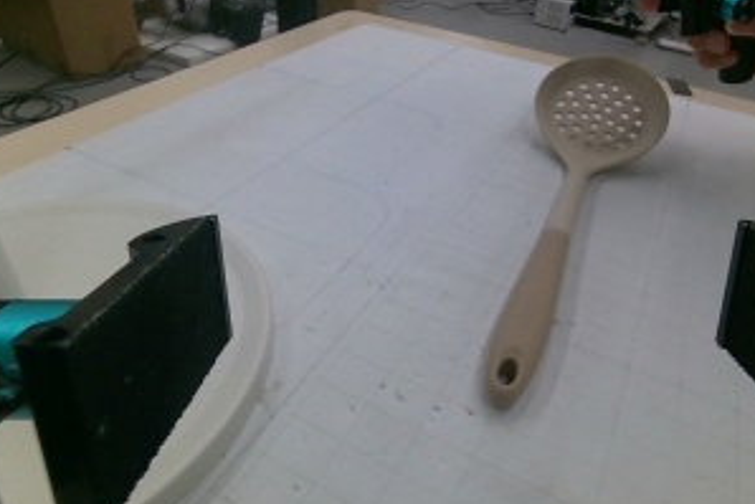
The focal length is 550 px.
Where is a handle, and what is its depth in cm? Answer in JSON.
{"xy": [523, 322], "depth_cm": 25.6}
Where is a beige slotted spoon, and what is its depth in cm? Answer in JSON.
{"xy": [601, 100], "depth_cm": 44.5}
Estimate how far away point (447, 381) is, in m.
0.247
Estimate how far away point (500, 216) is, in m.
0.360
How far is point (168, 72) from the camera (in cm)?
215.9
